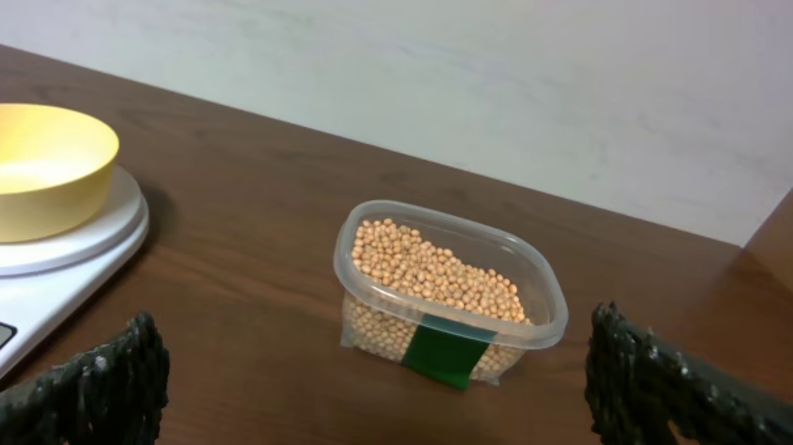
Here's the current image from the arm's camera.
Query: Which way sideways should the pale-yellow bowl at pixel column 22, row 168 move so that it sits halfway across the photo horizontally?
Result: right
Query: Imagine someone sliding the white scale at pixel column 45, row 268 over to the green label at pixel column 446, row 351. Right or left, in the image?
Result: right
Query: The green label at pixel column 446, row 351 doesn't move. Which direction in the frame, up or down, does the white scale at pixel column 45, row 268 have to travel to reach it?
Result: down
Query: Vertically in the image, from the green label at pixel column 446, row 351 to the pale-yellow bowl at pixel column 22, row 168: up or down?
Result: up
